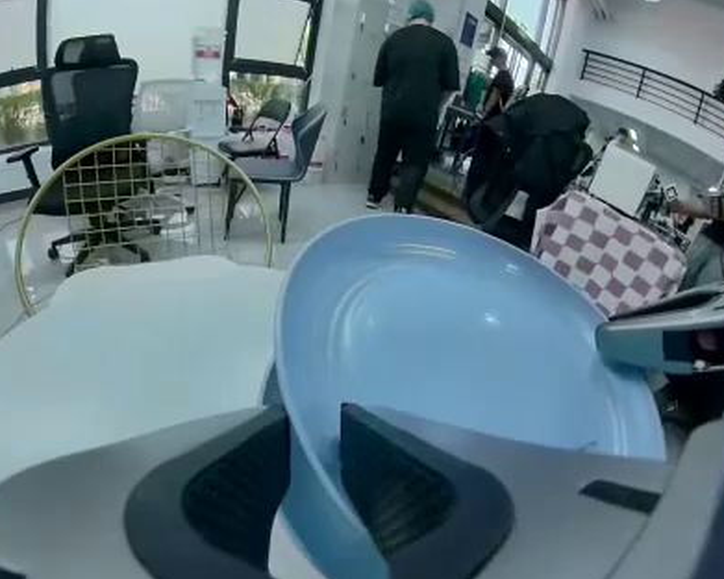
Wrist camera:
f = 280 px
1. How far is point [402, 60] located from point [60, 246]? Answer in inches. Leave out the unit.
98.9
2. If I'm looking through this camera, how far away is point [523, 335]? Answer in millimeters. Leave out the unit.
177
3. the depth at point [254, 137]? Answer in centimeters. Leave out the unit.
210.4
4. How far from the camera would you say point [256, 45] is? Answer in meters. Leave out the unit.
2.008
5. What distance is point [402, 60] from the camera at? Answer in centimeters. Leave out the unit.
163.5
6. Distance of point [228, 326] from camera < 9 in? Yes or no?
no
